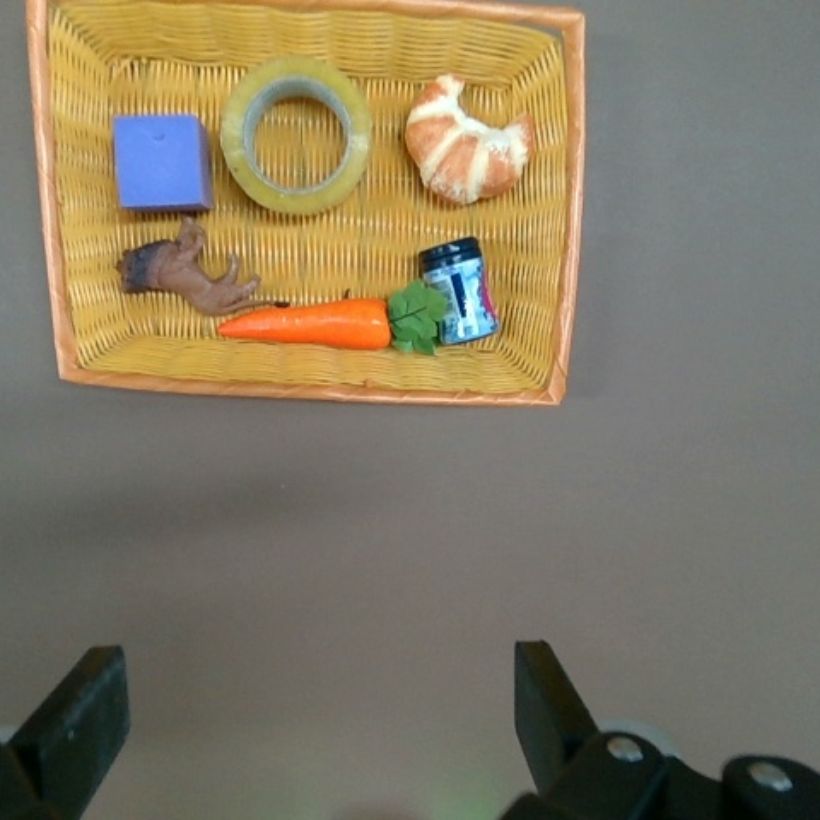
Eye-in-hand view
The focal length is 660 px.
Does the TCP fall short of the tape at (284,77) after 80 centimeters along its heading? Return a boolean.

False

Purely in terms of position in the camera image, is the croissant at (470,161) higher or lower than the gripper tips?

Higher.

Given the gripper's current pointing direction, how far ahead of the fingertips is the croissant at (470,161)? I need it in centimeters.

36 centimeters.

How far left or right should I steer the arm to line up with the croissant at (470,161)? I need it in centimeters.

Right by 9 centimeters.

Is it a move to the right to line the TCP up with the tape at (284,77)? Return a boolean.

False

